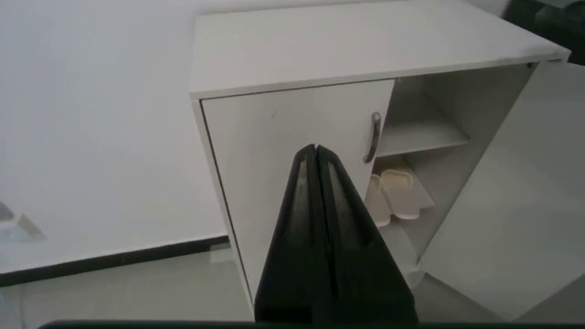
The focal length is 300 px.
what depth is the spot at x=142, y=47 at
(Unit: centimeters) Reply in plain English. The camera sees the spot at x=142, y=47 at a depth of 57.6 cm.
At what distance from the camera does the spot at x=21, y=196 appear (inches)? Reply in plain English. The camera is separated from the spot at x=21, y=196 by 30.1 in.
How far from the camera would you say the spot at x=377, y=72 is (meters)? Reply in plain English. The distance between the lens and the spot at x=377, y=72 is 0.370 m.
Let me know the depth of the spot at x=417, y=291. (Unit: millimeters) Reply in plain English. Relative to the camera, the spot at x=417, y=291 sits at a depth of 1007 mm.
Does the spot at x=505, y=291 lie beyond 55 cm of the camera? Yes.
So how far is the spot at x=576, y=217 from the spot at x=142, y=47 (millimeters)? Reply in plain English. The Euclidean distance from the spot at x=576, y=217 to the spot at x=142, y=47 measures 878 mm.
